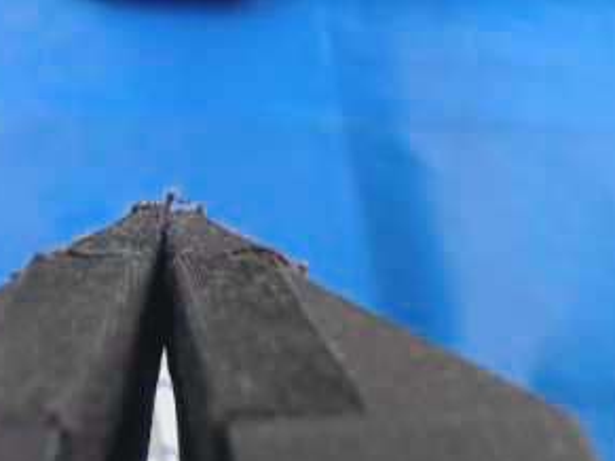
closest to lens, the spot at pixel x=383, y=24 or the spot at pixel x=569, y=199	the spot at pixel x=569, y=199
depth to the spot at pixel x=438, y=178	653 millimetres
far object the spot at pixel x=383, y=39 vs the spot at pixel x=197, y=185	the spot at pixel x=383, y=39
